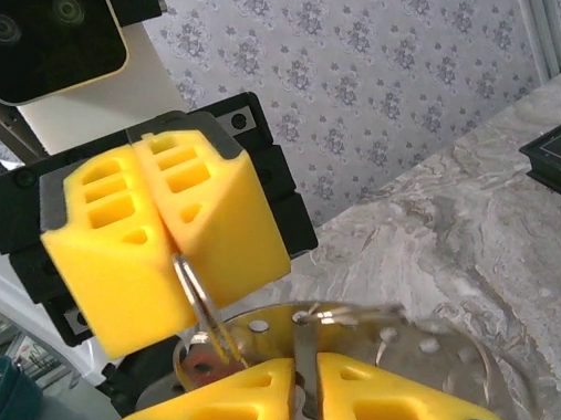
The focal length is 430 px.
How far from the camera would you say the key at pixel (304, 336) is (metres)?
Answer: 0.10m
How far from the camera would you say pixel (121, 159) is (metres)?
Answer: 0.12m
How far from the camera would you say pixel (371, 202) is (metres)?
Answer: 0.72m
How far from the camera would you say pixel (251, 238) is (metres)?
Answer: 0.10m
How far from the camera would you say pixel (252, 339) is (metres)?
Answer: 0.10m
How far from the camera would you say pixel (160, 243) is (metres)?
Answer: 0.09m
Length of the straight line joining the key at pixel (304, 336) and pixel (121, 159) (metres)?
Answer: 0.07m
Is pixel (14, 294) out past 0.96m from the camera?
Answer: no
